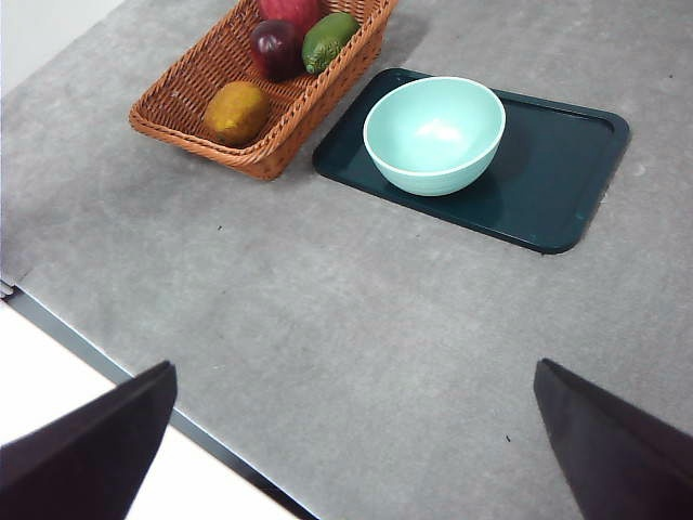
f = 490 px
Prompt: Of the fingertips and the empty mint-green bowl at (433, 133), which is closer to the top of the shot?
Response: the empty mint-green bowl at (433, 133)

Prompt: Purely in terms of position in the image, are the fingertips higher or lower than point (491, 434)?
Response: higher

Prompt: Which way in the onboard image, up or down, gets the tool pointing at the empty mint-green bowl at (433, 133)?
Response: up

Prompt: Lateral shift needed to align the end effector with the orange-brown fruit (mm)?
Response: 119 left

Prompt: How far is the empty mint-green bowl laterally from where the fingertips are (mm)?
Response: 75 right

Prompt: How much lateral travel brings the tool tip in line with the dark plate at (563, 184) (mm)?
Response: 179 right

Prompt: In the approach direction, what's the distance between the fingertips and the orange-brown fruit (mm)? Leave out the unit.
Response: 406

